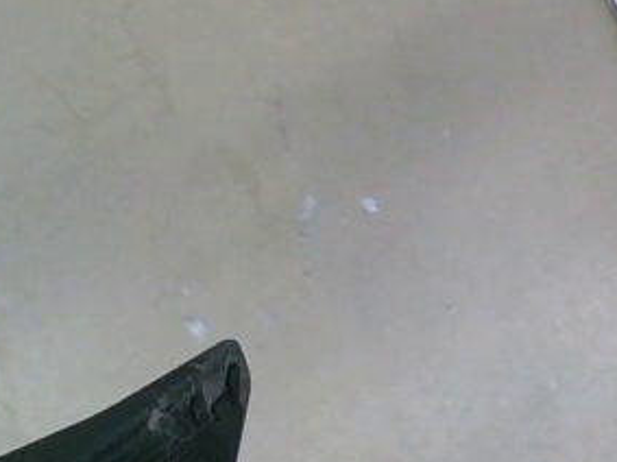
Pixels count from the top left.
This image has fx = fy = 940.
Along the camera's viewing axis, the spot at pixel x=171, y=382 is 5.1 inches out.
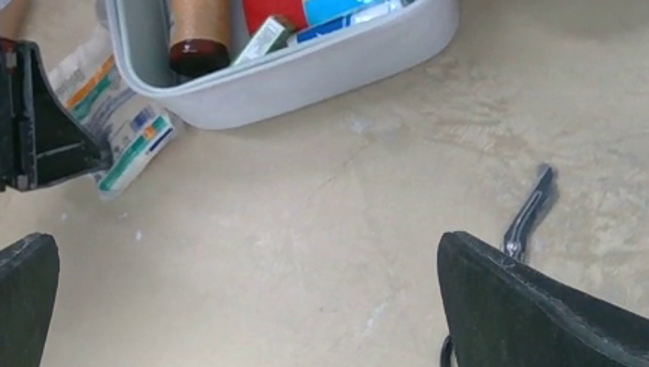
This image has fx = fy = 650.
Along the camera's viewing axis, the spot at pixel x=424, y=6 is 15.1 inches out.
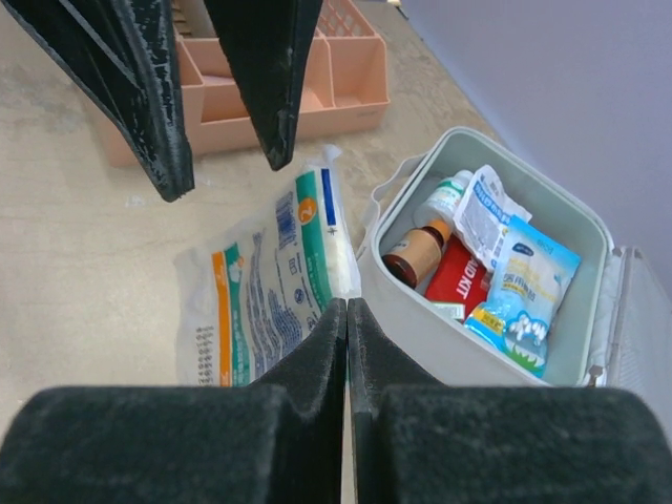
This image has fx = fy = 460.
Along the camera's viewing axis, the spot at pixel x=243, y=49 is 6.4 inches out.
